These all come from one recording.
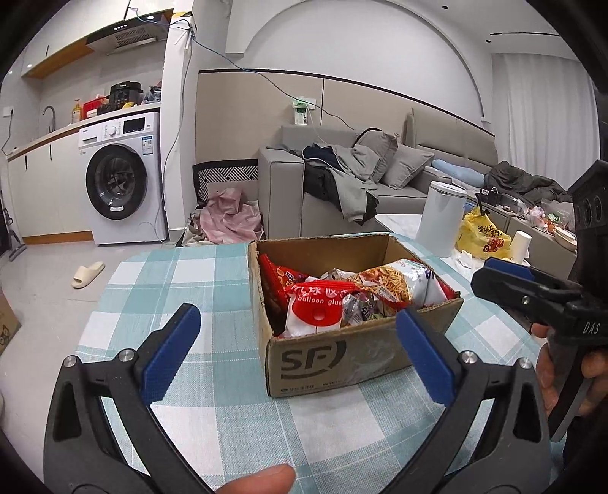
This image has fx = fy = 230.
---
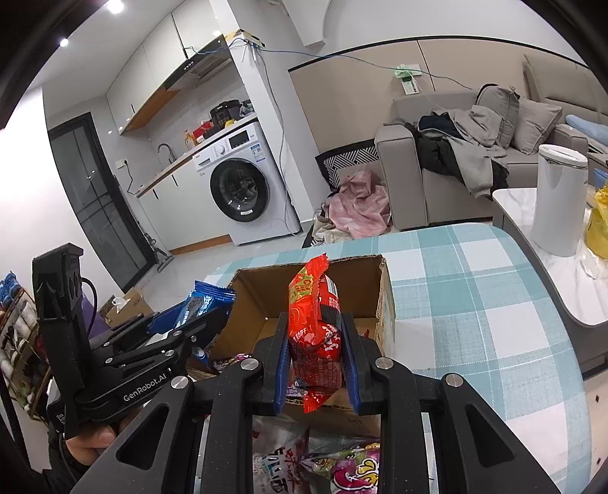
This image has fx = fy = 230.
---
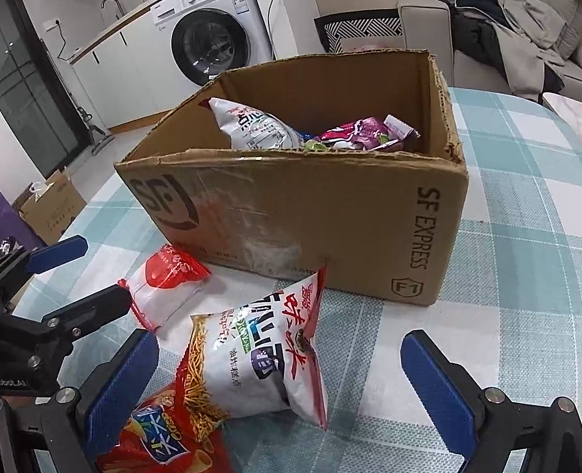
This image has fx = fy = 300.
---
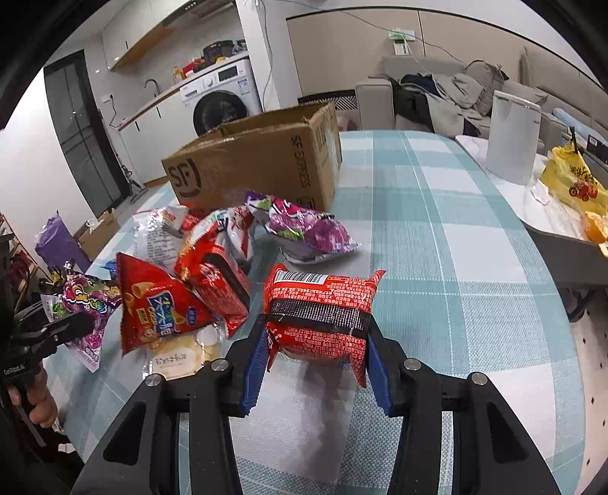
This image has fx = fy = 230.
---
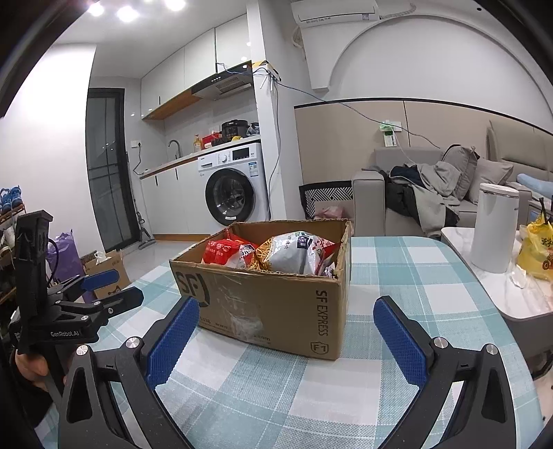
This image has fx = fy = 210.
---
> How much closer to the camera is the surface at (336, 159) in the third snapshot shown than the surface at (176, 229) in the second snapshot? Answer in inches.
89.3 inches.
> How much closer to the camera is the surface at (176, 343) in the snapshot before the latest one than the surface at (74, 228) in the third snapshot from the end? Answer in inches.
8.7 inches.
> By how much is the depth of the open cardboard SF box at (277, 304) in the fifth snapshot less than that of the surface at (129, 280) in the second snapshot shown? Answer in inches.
79.2 inches.
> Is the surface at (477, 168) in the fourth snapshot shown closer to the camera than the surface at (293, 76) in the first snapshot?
Yes.
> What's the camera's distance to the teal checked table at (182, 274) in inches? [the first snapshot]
Approx. 19.6 inches.
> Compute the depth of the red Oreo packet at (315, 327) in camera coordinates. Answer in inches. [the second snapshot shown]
Approx. 4.0 inches.
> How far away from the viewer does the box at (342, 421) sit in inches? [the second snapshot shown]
Approx. 6.2 inches.
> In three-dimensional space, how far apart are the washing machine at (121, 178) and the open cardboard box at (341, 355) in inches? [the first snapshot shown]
Approx. 83.0 inches.
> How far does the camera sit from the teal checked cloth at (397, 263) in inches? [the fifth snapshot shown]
Approx. 15.9 inches.
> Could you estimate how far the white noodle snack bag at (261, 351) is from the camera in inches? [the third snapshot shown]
Approx. 5.1 inches.
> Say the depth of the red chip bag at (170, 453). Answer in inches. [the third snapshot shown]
Approx. 4.3 inches.
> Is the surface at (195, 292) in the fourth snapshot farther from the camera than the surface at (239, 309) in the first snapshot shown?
No.
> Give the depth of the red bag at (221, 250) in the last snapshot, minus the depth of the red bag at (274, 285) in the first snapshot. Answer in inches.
-2.3 inches.
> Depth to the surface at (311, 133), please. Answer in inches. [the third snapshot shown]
Approx. 12.1 inches.
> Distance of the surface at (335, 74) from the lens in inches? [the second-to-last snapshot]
Approx. 61.6 inches.
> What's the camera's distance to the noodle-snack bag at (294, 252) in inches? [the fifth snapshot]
Approx. 8.5 inches.
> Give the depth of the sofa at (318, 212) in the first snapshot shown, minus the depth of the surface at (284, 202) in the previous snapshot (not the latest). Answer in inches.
59.9 inches.
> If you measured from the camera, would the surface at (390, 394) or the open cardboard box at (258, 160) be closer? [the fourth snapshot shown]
The surface at (390, 394).
